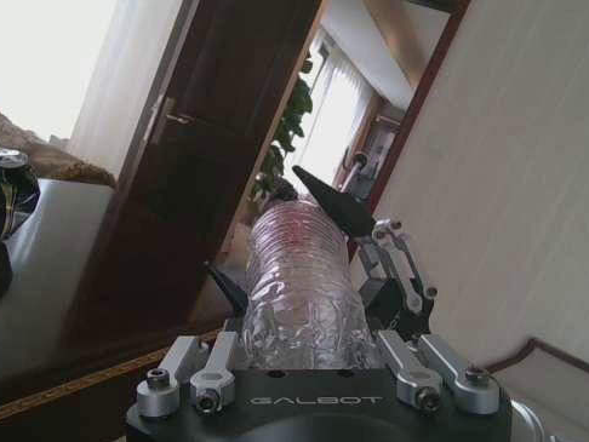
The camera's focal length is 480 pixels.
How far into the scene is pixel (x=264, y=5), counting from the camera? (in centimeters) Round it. The range from the camera to pixel (x=264, y=5) is 242 centimeters.
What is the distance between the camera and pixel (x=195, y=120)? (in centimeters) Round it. Pixel (x=195, y=120) has a depth from the camera of 238 centimeters.
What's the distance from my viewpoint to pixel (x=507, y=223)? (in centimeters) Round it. The distance from the camera to pixel (x=507, y=223) is 234 centimeters.
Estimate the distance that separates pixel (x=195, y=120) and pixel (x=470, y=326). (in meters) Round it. Measured point to point, pixel (x=195, y=120) and pixel (x=470, y=326) are 1.72 meters apart.
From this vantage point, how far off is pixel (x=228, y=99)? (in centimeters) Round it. The camera sees pixel (x=228, y=99) at a depth of 251 centimeters.
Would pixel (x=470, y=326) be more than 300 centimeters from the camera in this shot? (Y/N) N
